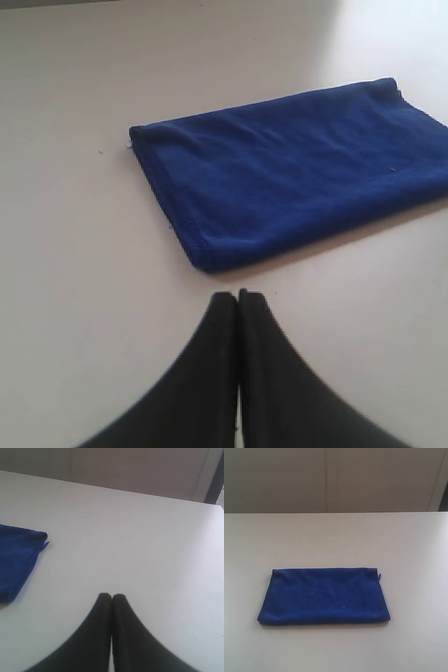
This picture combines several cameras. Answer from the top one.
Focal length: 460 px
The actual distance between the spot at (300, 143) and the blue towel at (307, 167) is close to 34 mm.
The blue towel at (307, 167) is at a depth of 371 mm.
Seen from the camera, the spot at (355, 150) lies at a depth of 393 mm.
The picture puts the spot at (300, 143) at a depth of 395 mm.
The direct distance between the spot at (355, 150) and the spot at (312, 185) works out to 67 mm.
